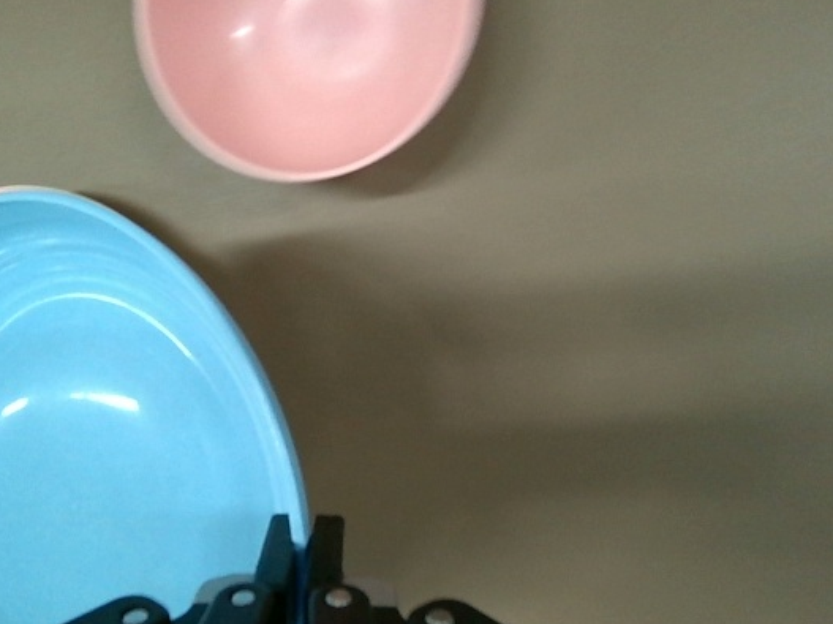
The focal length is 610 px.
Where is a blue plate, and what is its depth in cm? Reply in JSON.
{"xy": [67, 443], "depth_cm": 20.4}
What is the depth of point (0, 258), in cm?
19.0
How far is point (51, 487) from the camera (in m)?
0.206
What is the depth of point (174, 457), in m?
0.189
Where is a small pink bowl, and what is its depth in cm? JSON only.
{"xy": [294, 63], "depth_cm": 28.3}
